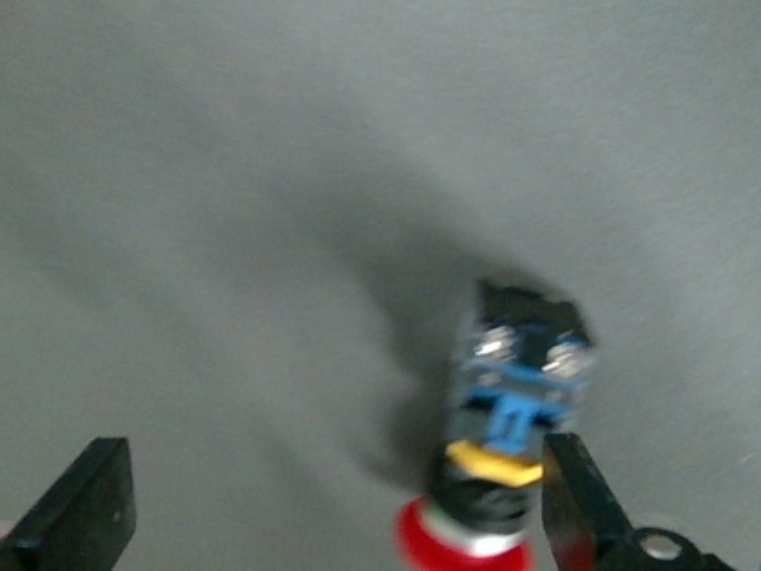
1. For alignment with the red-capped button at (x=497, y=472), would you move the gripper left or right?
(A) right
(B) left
A
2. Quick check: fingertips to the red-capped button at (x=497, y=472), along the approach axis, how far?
17 mm
